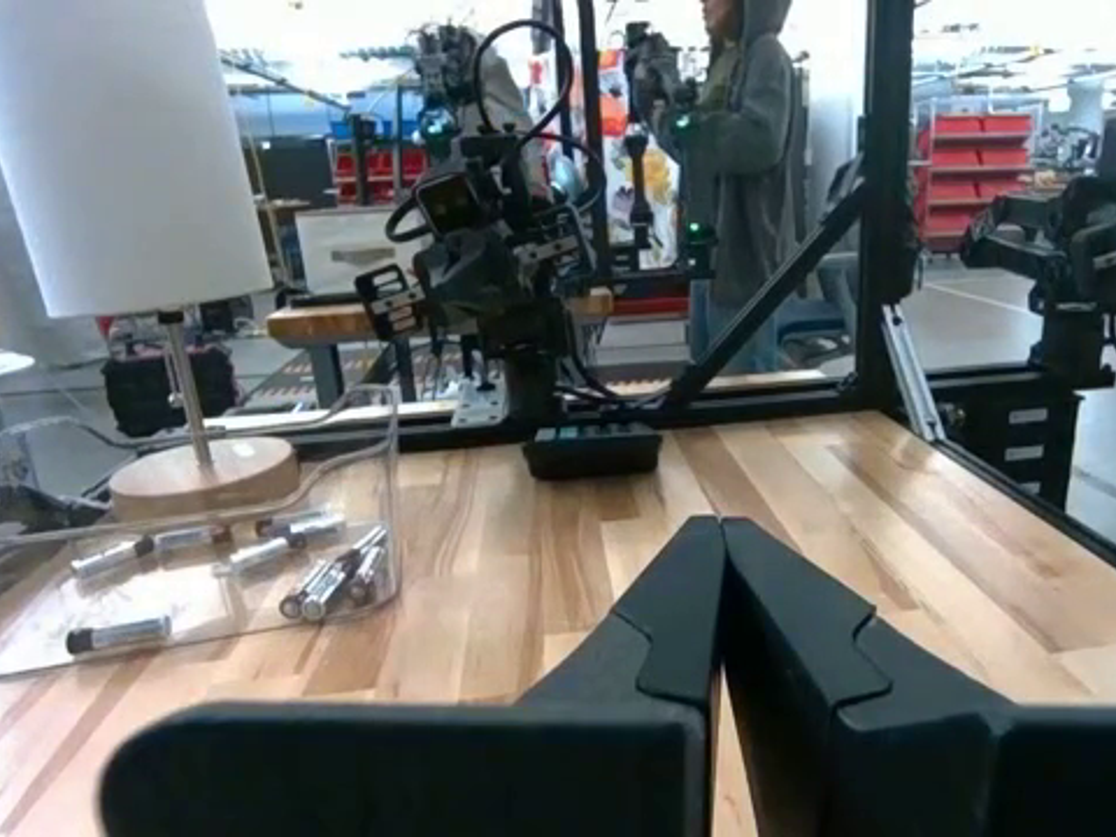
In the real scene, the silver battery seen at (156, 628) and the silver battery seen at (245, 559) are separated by 8.9cm, point to point.
